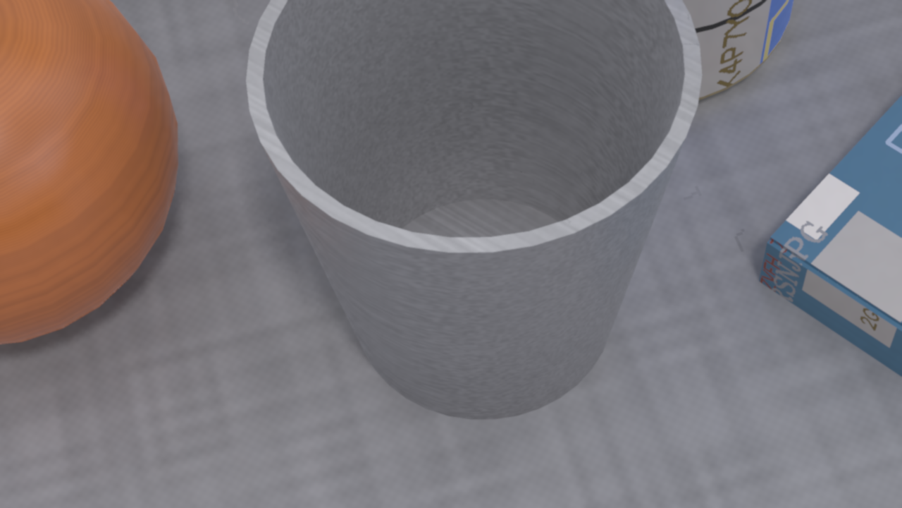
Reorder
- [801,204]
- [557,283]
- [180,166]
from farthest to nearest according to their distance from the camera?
1. [180,166]
2. [801,204]
3. [557,283]

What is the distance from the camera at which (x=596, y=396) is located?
35.3 cm

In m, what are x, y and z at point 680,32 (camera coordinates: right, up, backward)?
(0.041, 0.040, -0.300)

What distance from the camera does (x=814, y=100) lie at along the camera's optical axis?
394mm

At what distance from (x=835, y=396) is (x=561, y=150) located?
0.254ft

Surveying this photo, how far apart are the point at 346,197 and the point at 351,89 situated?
0.024 meters

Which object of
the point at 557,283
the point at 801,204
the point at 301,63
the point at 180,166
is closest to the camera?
the point at 557,283

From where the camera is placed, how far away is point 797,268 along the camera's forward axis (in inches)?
13.89

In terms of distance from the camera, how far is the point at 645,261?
37.1cm

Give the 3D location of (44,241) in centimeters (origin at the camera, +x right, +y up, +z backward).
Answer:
(-7.7, 0.2, -31.9)

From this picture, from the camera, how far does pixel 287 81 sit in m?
0.313

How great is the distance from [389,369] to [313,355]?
25mm

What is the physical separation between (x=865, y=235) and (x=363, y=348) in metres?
0.109

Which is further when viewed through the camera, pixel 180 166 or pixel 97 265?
pixel 180 166

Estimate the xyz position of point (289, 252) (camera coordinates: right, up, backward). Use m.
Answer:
(-0.036, 0.000, -0.376)

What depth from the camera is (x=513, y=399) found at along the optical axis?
1.122 ft

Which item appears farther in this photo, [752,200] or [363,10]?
[752,200]

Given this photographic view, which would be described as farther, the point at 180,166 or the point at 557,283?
the point at 180,166

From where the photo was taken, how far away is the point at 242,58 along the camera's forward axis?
40.8 centimetres

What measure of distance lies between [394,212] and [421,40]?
45 mm

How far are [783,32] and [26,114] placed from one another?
181 millimetres

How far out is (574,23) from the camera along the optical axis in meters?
0.331

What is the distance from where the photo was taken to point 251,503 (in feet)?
1.125
